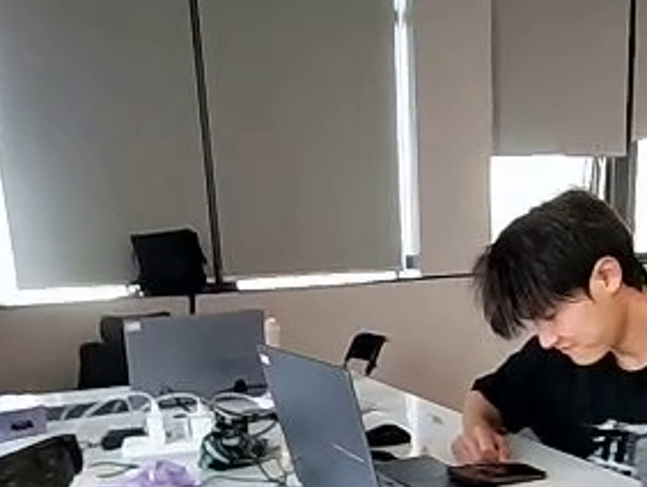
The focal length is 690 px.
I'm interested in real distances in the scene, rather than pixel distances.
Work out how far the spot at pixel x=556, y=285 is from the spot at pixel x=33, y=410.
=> 39.9 in
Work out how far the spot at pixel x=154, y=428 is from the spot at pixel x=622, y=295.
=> 31.0 in
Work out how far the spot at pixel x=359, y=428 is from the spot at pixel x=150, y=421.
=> 22.0 in
